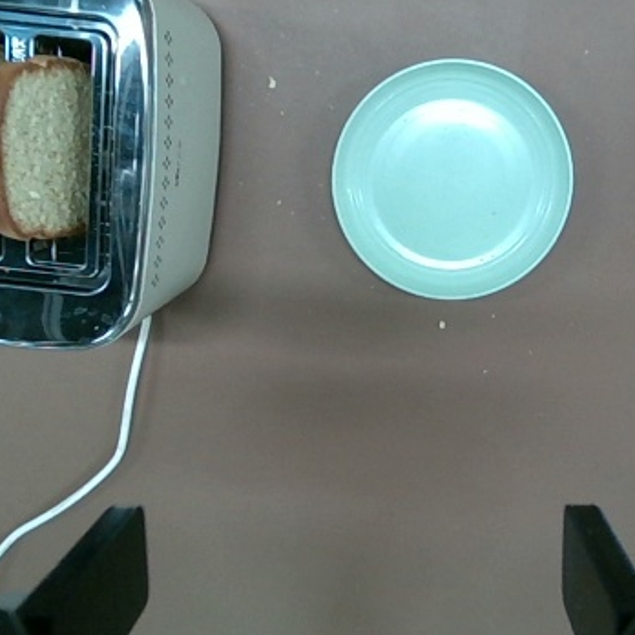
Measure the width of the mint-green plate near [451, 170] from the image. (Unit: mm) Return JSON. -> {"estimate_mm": 199}
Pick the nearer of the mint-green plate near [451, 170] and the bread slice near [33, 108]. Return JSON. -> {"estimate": "bread slice"}
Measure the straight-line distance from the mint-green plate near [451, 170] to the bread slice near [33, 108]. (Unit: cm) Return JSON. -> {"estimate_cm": 32.4}
